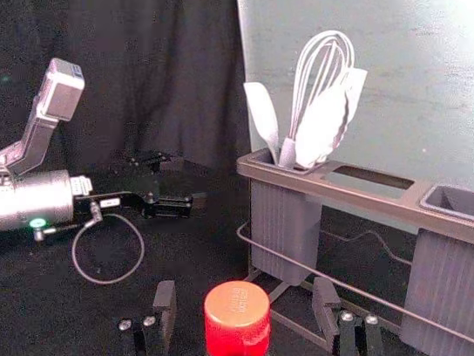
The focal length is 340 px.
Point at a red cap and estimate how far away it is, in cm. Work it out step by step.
Location: (237, 304)
Edge pixels: (205, 323), (269, 319)
Size in the image = √((269 - 205)² + (323 - 319)²) = 64 px
Physical size ≈ 2.8 cm
Distance = focal length × physical size / size in the image = 340 × 2.8 / 64 = 14.9 cm
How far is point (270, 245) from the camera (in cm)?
34.3
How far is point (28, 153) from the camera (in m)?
0.320
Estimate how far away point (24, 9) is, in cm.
66.8
